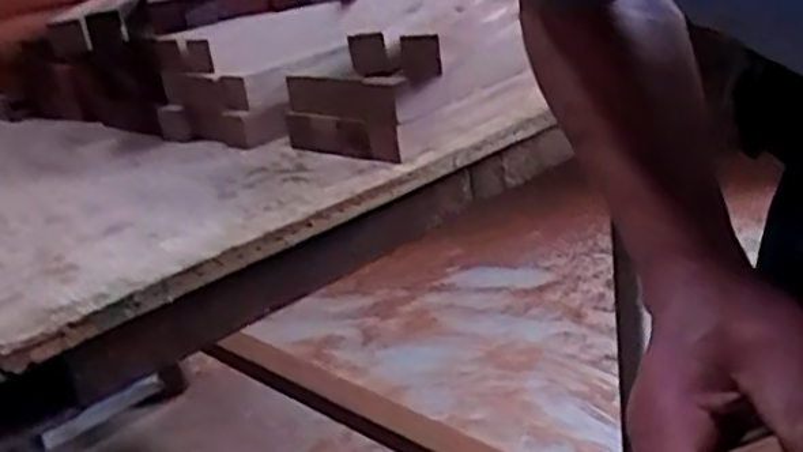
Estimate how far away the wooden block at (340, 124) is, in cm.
64.8
